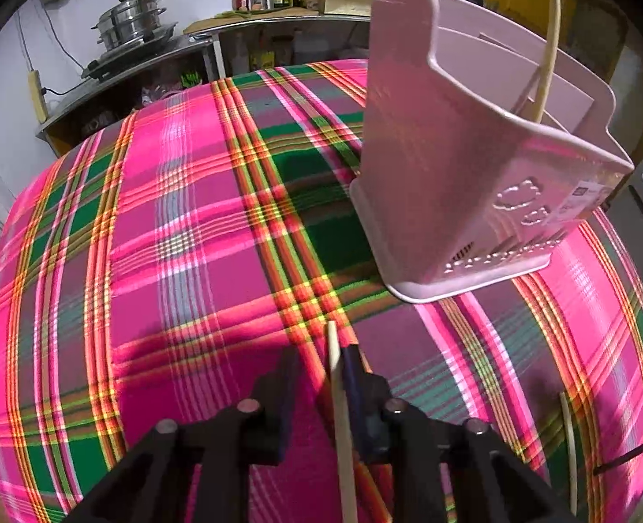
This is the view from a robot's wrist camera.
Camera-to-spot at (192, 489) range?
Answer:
7.8 cm
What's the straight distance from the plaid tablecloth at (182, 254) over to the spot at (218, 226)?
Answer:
2.9 cm
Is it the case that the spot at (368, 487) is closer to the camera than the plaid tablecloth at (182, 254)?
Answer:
yep
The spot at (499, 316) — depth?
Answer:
13.3 cm
